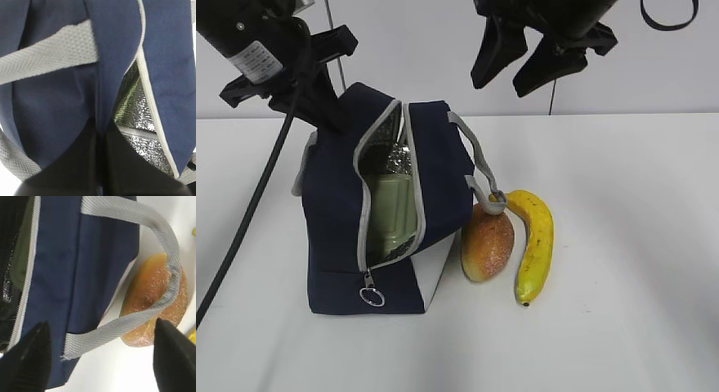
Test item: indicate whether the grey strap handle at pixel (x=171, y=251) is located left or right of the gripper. right
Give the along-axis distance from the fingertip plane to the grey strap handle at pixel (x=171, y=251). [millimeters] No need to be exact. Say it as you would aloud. one hundred forty millimetres
